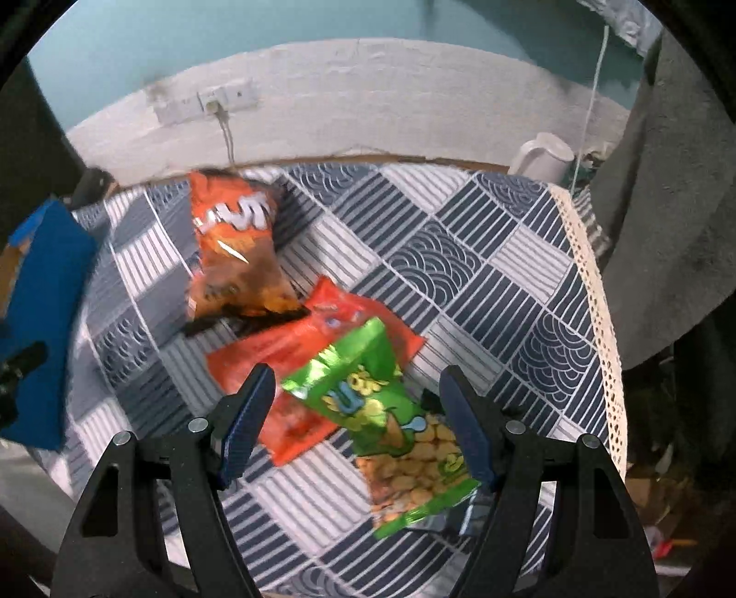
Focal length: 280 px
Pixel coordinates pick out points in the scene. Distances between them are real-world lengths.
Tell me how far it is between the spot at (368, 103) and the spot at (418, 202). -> approximately 21.4 inches
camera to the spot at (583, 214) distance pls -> approximately 10.7 inches
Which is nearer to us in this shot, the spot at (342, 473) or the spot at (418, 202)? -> the spot at (342, 473)
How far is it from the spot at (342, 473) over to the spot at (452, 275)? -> approximately 7.6 inches
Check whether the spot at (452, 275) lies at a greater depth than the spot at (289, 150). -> no
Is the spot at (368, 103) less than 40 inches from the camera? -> yes
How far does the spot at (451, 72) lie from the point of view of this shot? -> approximately 20.1 inches
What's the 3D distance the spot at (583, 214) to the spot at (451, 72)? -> approximately 20.3 inches
